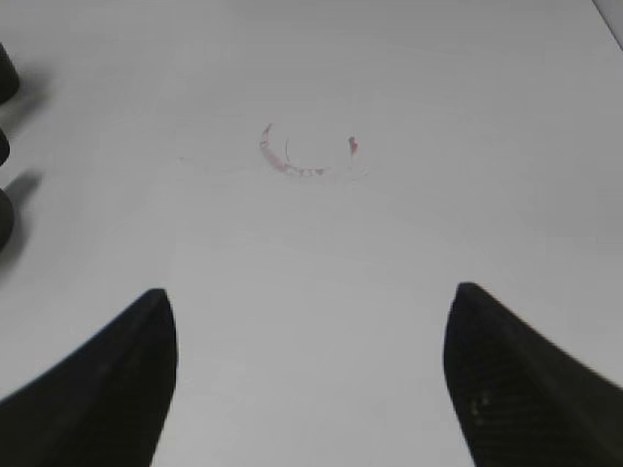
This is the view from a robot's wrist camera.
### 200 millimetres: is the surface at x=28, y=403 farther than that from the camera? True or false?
false

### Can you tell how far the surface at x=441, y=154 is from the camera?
about 443 millimetres

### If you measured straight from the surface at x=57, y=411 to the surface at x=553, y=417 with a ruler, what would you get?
about 68 millimetres

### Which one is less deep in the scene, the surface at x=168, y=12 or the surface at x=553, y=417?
the surface at x=553, y=417

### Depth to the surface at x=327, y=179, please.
about 430 millimetres

